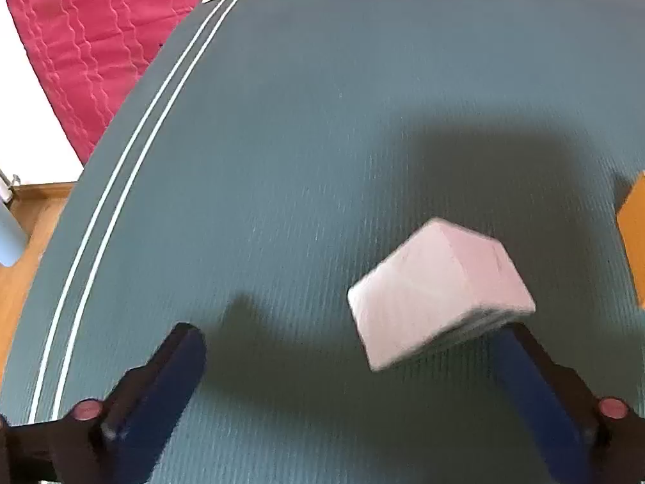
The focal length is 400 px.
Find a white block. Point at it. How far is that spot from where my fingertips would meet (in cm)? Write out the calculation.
Where the fingertips would meet: pixel (352, 319), depth ≈ 13.1 cm
White block: pixel (451, 285), depth ≈ 10.1 cm
Forward = object depth − fingertip depth = 10.1 − 13.1 = -3.0 cm
Right of the fingertips ≈ 2.6 cm
Down from the fingertips ≈ -1.7 cm
Distance = √(forward² + right² + down²) = √((-3.0)² + 2.6² + (-1.7)²) = 4.3 cm
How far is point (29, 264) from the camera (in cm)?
110.8
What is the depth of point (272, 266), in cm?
14.5
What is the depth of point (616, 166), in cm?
15.7
